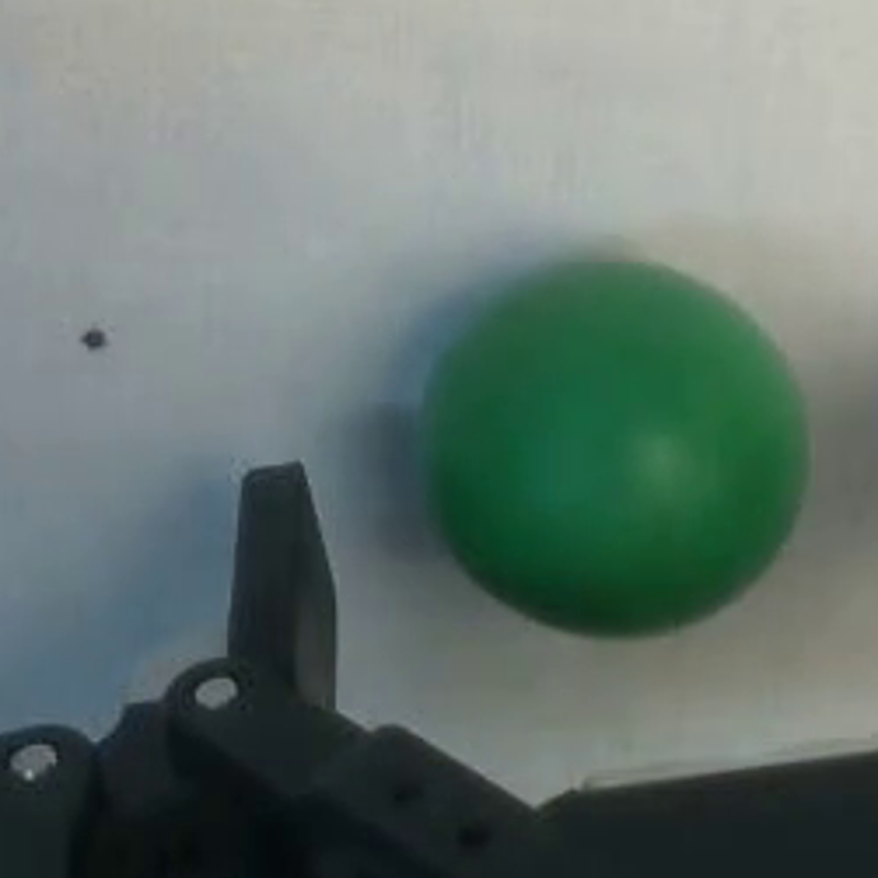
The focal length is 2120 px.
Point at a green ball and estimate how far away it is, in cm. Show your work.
Location: (617, 442)
Edge pixels: (446, 351), (782, 547)
Size in pixels = √((782 − 446)² + (547 − 351)²) = 389 px
Physical size ≈ 4.4 cm
Depth = focal length × physical size ÷ size in pixels = 2120 × 4.4 ÷ 389 = 24.0 cm
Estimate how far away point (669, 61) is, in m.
0.241
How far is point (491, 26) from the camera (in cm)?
23.8
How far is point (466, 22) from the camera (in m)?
0.237
